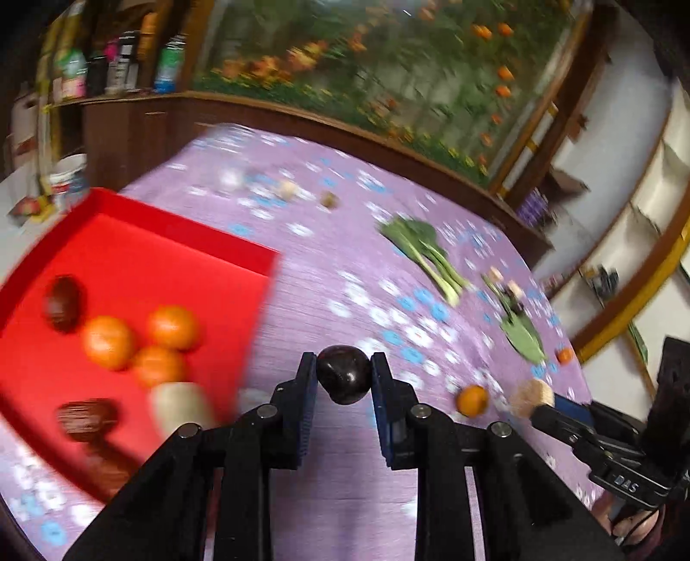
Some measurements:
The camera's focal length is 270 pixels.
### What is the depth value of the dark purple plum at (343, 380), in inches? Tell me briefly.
Roughly 4.3 inches.

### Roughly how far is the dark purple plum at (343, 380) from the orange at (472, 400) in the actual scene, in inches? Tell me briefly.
The distance is about 6.9 inches.

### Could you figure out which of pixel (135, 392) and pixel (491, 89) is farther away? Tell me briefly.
Pixel (491, 89) is more distant.

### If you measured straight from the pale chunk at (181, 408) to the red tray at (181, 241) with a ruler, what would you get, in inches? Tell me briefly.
About 6.8 inches apart.

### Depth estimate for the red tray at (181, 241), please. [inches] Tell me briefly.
8.8 inches from the camera.

